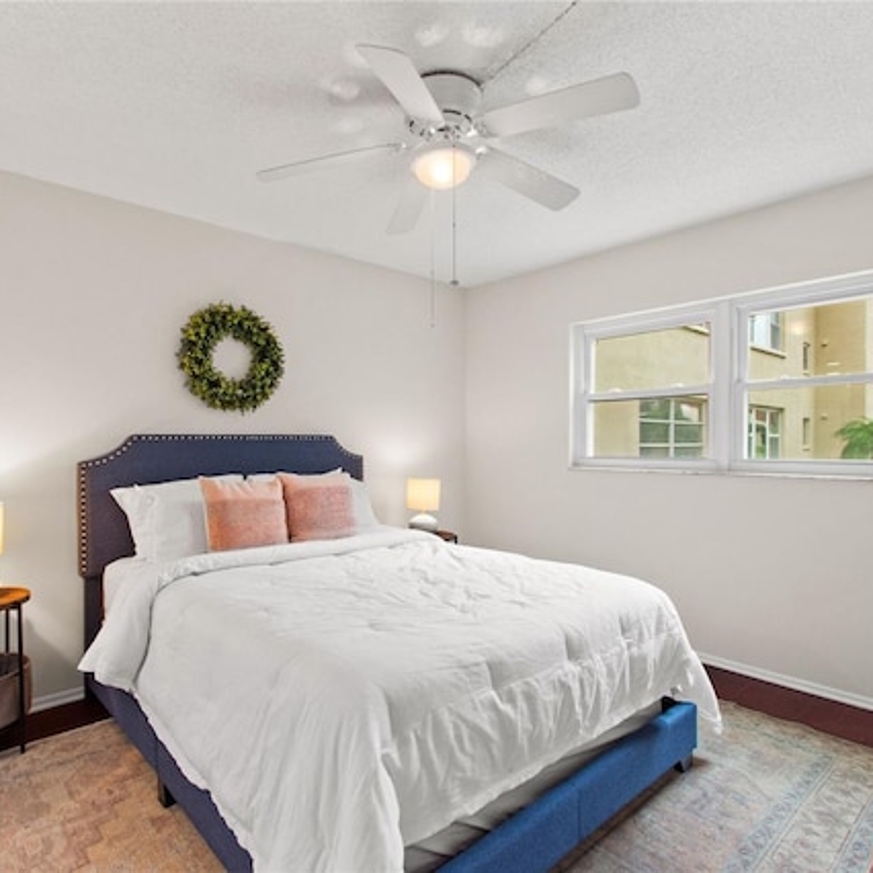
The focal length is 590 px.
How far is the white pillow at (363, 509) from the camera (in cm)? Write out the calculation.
Endpoints: (361, 480), (368, 531)
Real span ≈ 31.2 cm
Span in pixels = √((368 - 361)² + (531 - 480)²) = 51 px
Depth = focal length · real span / span in pixels = 590 · 31.2 / 51 = 360.9 cm
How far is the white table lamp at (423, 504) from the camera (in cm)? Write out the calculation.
Endpoints: (423, 477), (423, 530)
Real span ≈ 37.4 cm
Span in pixels = 530 - 477 = 53 px
Depth = focal length · real span / span in pixels = 590 · 37.4 / 53 = 416.3 cm
